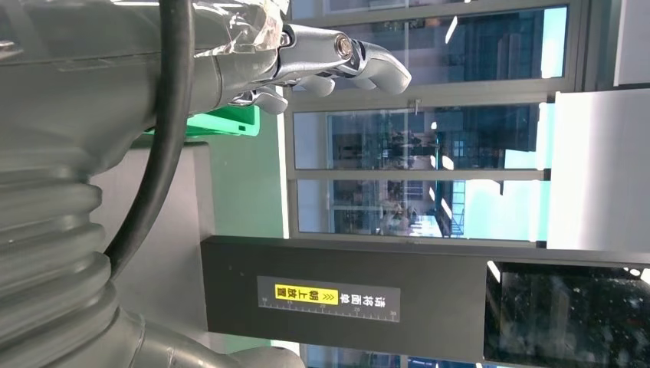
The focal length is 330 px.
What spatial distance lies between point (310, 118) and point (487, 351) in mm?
2450

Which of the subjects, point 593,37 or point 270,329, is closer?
point 270,329

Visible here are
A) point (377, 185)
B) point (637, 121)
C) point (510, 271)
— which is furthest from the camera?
point (377, 185)

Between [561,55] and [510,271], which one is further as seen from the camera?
[561,55]

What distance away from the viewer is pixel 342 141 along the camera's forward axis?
2.679 meters

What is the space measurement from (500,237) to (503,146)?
2.131 feet

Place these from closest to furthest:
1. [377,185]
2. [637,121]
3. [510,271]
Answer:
1. [510,271]
2. [637,121]
3. [377,185]

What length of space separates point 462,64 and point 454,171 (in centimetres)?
74.8

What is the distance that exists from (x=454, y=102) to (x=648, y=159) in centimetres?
113.9

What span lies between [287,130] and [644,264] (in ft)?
8.529

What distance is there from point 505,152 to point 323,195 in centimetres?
139.7

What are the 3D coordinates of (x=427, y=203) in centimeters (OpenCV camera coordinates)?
(78.0, 13.7, 252.9)

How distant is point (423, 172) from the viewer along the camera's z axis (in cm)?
250.4

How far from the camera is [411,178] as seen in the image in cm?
253.7

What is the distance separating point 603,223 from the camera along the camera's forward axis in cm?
201.3

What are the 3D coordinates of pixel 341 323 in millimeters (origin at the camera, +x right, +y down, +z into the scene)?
(24, 198, 475)

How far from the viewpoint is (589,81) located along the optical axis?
206.3 cm

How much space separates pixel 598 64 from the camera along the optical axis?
6.661 ft

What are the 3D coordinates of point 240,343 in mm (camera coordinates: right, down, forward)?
(-166, 310, 648)

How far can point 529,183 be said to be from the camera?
7.500 ft

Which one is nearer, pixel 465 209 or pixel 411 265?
pixel 411 265

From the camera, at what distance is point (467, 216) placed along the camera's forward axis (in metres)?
2.448

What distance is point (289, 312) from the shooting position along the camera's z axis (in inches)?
19.43
